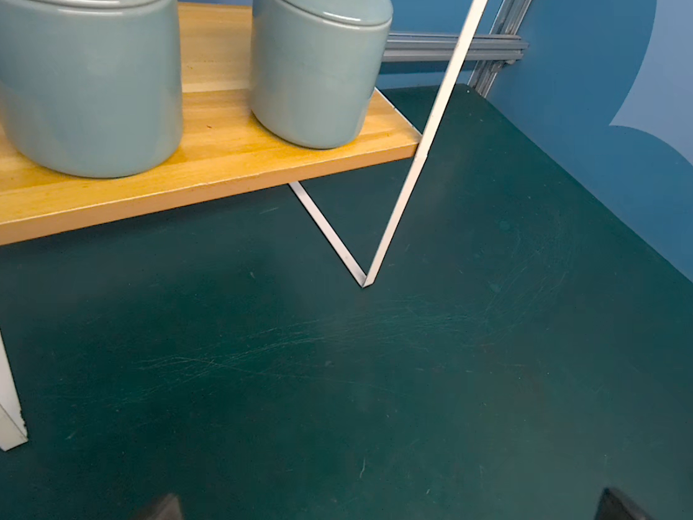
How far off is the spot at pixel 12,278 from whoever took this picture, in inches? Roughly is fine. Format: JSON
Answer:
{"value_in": 13}
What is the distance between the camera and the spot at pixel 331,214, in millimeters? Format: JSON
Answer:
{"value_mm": 450}
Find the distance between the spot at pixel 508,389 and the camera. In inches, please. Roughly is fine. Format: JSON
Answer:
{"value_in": 15}
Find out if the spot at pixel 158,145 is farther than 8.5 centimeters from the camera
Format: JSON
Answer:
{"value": true}
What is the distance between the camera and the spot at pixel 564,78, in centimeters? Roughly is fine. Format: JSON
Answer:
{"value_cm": 70}
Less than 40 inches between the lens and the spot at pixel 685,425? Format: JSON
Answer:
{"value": true}
